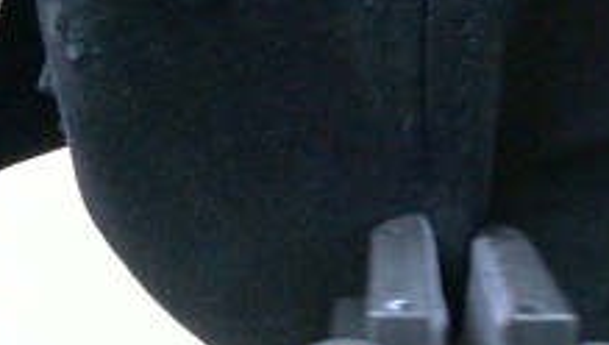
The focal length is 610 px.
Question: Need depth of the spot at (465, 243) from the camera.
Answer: Approximately 96mm.

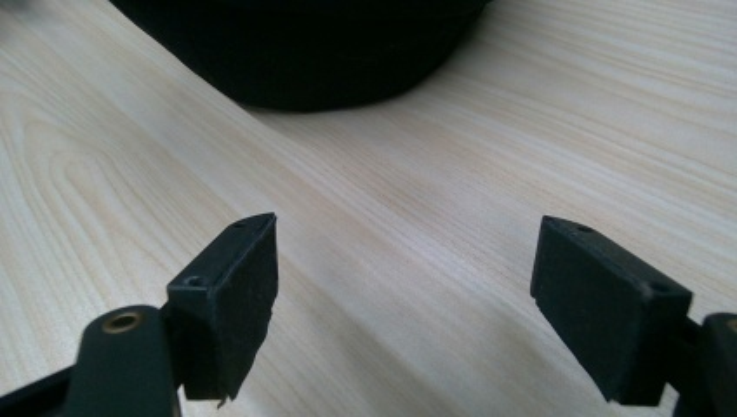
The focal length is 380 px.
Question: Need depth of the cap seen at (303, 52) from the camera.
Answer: Approximately 149mm.

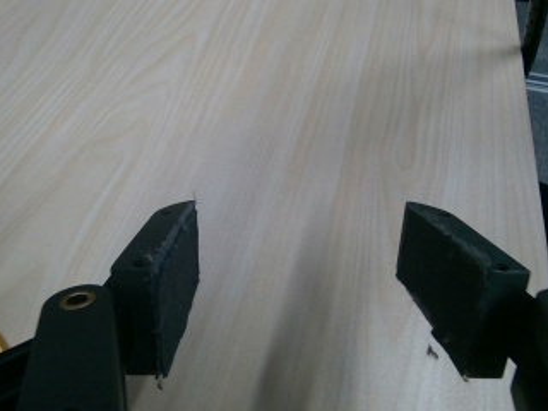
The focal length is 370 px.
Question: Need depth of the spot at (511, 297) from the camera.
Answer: Approximately 73mm.

